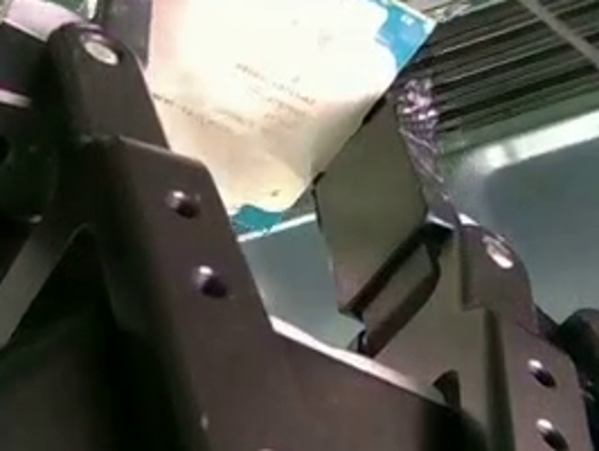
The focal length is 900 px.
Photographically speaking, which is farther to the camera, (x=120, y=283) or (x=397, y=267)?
(x=397, y=267)

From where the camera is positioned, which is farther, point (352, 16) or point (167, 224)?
point (352, 16)

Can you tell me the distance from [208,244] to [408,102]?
79 mm

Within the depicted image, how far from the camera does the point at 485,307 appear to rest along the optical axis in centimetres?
11.2

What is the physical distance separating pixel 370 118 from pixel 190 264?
81mm

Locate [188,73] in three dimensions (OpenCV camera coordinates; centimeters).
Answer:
(-1.8, -2.5, 14.3)

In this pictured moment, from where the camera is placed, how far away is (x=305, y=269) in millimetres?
276

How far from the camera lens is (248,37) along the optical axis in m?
0.140

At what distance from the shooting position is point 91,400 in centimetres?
7.1

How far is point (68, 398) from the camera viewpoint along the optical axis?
0.069 meters

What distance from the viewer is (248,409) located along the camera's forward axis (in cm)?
6.9

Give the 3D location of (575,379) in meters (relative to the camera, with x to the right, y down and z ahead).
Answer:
(0.029, 0.016, 0.103)

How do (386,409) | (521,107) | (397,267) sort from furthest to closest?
(521,107) → (397,267) → (386,409)

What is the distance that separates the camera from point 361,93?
0.150 metres

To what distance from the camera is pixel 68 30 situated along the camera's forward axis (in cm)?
10.7

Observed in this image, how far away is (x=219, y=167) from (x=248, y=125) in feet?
0.035

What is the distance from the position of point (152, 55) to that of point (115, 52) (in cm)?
3.2

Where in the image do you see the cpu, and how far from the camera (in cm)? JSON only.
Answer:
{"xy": [264, 77], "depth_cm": 14.5}
